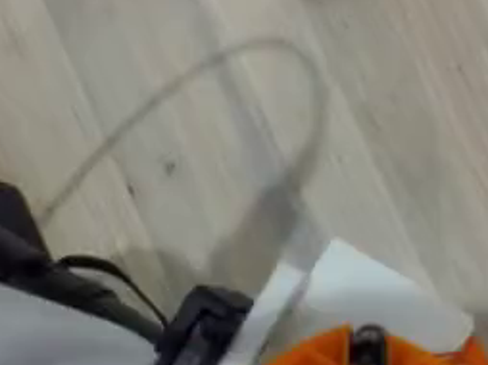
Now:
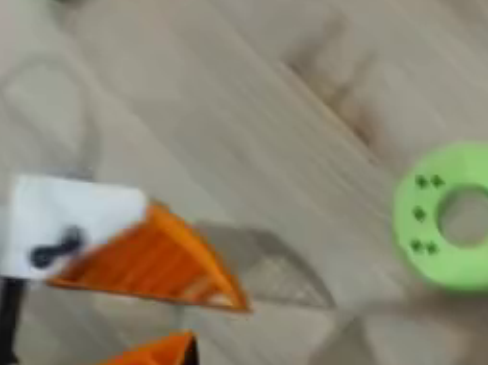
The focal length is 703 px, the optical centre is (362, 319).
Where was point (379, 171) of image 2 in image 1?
out of view
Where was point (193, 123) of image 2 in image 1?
[418, 157]
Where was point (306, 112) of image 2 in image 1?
out of view
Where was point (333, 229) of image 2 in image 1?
out of view
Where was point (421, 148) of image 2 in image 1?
out of view
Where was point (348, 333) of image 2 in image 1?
out of view
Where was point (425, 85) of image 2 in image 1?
out of view
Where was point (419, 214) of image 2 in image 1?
out of view
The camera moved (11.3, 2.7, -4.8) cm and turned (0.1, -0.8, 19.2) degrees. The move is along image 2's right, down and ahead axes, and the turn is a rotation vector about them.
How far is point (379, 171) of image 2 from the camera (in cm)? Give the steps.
Match in image 1: out of view, so can't triangulate
Estimated depth ≈ 43.4 cm
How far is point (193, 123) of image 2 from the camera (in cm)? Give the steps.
Match in image 1: (418, 157)
Lens distortion: small
Corrected for the turn = (418, 157) rotated by (-0.1, 0.8, -19.2) degrees = (371, 147)
Disparity in x = 371 − 193 = 178 px
Pixels from centre = 371 − 362 = 9 px
Depth = (focal length × move right − pixels from centre × move ahead) / disparity = (703 × 11.3 − 9 × (-4.8)) / 178 = (7943.9 − (-43.2)) / 178 = 7987.1 / 178 = 44.9 cm
